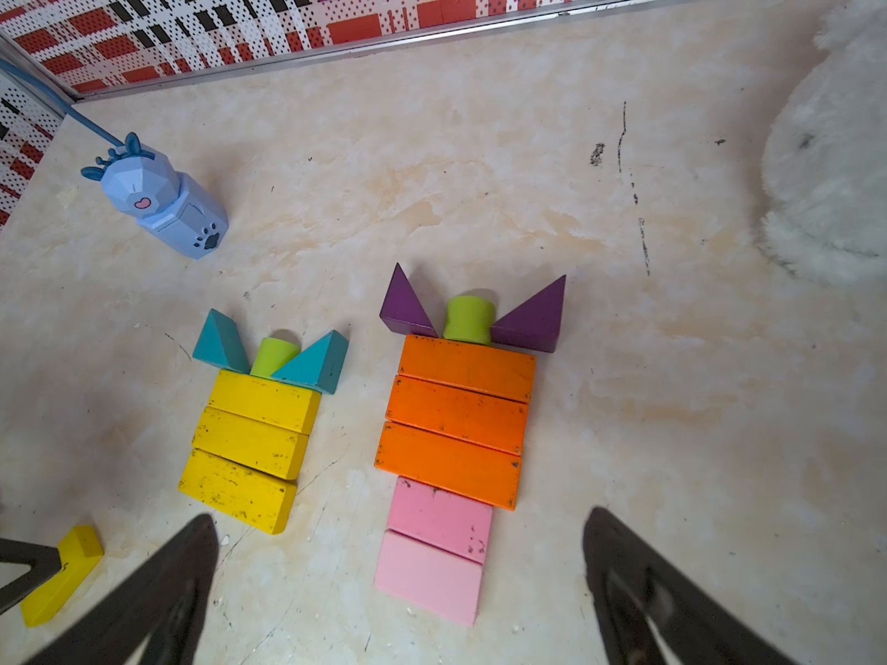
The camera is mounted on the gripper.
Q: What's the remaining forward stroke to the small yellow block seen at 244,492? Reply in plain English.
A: The axial distance from the jaws to the small yellow block seen at 244,492 is 12.4 centimetres.
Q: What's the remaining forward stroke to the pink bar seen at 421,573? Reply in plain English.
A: The axial distance from the jaws to the pink bar seen at 421,573 is 7.1 centimetres.
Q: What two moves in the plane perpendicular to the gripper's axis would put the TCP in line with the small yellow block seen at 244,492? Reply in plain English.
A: Aligning the claw with the small yellow block seen at 244,492 in the gripper frame takes 10.7 centimetres left and 12.7 centimetres down.
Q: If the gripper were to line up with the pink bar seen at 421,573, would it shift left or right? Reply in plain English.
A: Relative to the end effector, the pink bar seen at 421,573 falls on the right.
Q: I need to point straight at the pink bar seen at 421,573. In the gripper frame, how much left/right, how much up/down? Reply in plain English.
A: To line the gripper up with the pink bar seen at 421,573 in its own frame, it should move 1.5 centimetres right and 12.6 centimetres down.
